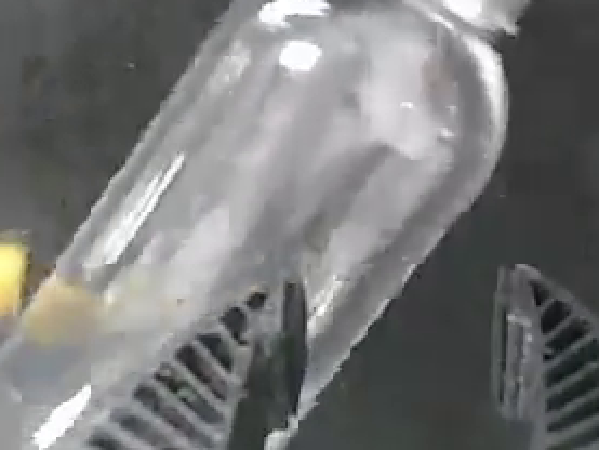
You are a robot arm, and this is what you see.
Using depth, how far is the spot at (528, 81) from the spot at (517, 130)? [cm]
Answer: 0.8 cm.
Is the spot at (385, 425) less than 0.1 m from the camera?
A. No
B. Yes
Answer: A
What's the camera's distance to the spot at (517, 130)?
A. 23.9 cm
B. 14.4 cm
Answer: B
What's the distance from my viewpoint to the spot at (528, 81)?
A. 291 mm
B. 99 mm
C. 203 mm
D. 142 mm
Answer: D
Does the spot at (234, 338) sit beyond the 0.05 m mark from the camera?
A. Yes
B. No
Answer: A
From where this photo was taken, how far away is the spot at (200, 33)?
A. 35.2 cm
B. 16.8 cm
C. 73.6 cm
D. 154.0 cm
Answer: B
